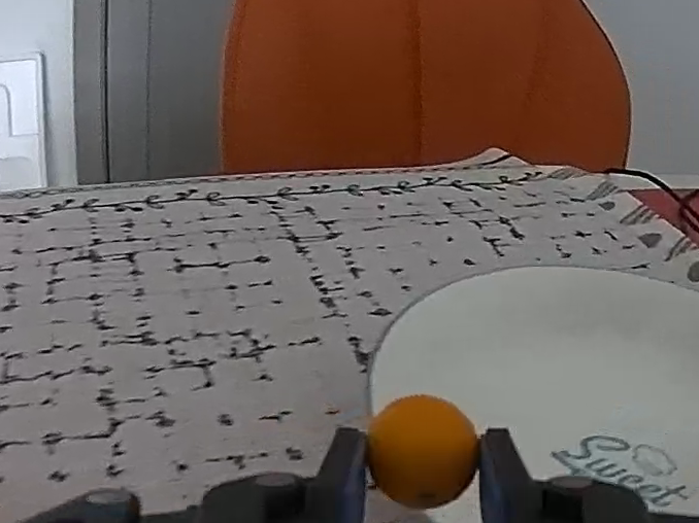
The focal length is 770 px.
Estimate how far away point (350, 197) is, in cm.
48.9
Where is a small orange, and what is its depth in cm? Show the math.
Pixel: (425, 444)
Opposite edges: (423, 394), (423, 508)
Span in pixels = 508 - 394 = 114 px
Actual span ≈ 2.3 cm
Distance from the camera = focal length · actual span / span in pixels = 770 · 2.3 / 114 = 15.5 cm
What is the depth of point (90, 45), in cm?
149.1
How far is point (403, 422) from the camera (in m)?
0.148
